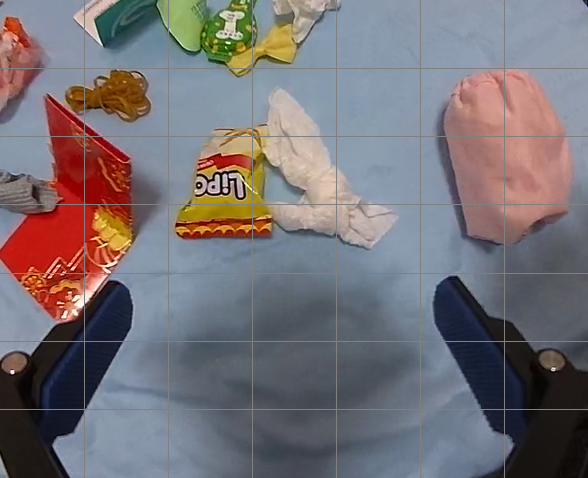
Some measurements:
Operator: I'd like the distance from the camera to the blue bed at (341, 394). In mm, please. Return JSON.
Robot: {"result_mm": 232}
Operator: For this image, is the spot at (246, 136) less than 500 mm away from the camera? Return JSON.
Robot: {"result": true}
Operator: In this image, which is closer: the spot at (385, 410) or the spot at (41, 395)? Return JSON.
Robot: {"result": "spot at (41, 395)"}
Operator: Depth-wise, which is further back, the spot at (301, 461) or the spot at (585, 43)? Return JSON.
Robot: {"result": "spot at (585, 43)"}
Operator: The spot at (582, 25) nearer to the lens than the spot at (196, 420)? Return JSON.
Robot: {"result": false}
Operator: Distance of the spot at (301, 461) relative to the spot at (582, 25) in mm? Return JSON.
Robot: {"result_mm": 532}
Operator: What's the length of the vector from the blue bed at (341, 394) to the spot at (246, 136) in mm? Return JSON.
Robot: {"result_mm": 182}
